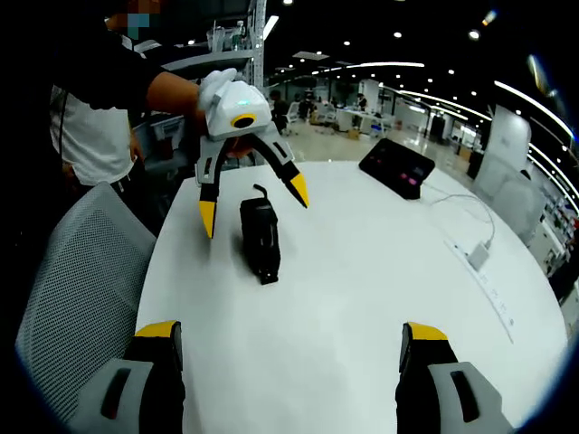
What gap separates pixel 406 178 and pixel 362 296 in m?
0.390

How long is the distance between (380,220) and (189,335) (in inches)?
14.81

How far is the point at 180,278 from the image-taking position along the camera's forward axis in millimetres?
250

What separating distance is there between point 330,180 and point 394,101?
5.577 metres

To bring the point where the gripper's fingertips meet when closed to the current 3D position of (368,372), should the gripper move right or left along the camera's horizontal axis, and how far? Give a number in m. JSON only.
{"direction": "right", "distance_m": 0.079}

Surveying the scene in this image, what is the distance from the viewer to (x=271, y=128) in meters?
0.236

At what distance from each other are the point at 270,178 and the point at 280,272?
0.312 meters

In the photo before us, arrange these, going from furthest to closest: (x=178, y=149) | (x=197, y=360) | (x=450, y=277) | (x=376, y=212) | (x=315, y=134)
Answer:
(x=315, y=134) → (x=178, y=149) → (x=376, y=212) → (x=450, y=277) → (x=197, y=360)

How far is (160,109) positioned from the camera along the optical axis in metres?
0.221

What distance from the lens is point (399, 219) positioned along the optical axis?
1.171 ft

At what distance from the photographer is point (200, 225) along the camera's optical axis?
0.350 m

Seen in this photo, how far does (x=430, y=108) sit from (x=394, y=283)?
19.930 feet

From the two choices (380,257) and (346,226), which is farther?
(346,226)

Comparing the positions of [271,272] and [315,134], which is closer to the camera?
[271,272]

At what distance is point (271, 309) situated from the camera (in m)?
0.218

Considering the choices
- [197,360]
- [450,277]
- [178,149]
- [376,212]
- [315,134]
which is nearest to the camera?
[197,360]

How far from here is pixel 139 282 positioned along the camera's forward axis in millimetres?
248

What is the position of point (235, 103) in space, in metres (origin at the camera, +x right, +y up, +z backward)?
(-0.059, 0.135, -0.166)

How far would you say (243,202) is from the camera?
253mm

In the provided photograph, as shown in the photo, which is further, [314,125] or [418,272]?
[314,125]

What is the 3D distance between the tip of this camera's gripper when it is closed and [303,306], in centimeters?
10.1

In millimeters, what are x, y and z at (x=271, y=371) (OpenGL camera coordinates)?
(-20, -146, -159)

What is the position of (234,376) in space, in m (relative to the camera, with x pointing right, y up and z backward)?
(-0.059, -0.154, -0.152)

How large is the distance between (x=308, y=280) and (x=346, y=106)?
220.52 inches

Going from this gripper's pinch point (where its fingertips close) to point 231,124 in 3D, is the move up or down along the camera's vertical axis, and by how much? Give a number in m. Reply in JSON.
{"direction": "up", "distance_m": 0.178}

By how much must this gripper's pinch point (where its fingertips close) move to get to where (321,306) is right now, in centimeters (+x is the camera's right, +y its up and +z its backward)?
(3.3, -3.1, -9.5)

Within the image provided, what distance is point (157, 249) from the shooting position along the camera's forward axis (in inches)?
11.61
